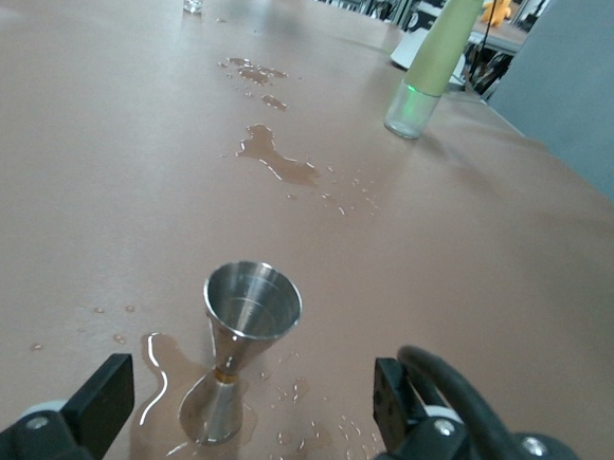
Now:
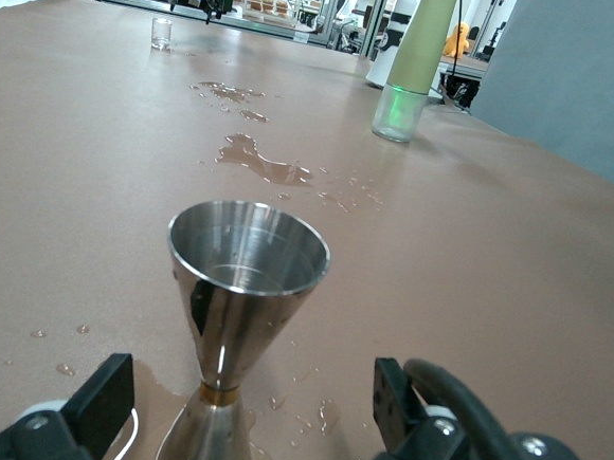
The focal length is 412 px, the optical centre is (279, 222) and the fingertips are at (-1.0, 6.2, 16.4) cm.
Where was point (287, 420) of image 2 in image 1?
[270, 389]
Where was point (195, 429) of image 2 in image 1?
[209, 396]
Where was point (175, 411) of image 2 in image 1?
[195, 377]
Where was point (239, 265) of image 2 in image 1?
[247, 299]
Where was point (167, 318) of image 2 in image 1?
[190, 303]
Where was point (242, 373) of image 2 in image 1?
[242, 368]
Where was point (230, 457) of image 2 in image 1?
[229, 414]
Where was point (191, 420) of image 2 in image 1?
[207, 389]
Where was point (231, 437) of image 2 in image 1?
[231, 401]
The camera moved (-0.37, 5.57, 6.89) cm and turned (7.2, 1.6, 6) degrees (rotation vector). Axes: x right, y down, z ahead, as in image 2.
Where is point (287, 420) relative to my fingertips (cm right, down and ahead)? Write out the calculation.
Match in image 1: (270, 389)
Lens distortion: small
Without the rotation = (270, 389) rotated by (-7.2, -1.6, -6) degrees = (279, 454)
Parallax in y = 454 - 420 = 34 px
Pixels from centre = 454 - 222 = 232 px
Depth = (focal length * move down - pixels from centre * move ahead) / parallax = (412 * 5.57 - 232 * 6.89) / 34 = (2294.84 - 1598.48) / 34 = 696.36 / 34 = 20.5 cm
Right of the camera = (x - centre x) * depth / focal length = (287 - 279) * 20.5 / 412 = 0.4 cm
Down from the camera = (y - centre y) * depth / focal length = (420 - 222) * 20.5 / 412 = 9.9 cm
Offset = (right, down, depth) - fingertips = (0.4, 9.9, 20.5) - (-1.0, 6.2, 16.4) = (1.4, 3.7, 4.1) cm
Between the fingers? no
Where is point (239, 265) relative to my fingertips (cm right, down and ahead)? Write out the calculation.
Match in image 1: (247, 299)
Lens distortion: small
Without the rotation = (247, 299) rotated by (-7.2, -1.6, -6) degrees = (245, 358)
Parallax in y = 358 - 265 = 93 px
Pixels from centre = 358 - 222 = 136 px
Depth = (focal length * move down - pixels from centre * move ahead) / parallax = (412 * 5.57 - 136 * 6.89) / 93 = (2294.84 - 937.04) / 93 = 1357.8 / 93 = 14.6 cm
Right of the camera = (x - centre x) * depth / focal length = (239 - 279) * 14.6 / 412 = -1.4 cm
Down from the camera = (y - centre y) * depth / focal length = (265 - 222) * 14.6 / 412 = 1.5 cm
Offset = (right, down, depth) - fingertips = (-1.4, 1.5, 14.6) - (-1.0, 6.2, 16.4) = (-0.4, -4.7, -1.8) cm
Between the fingers? no
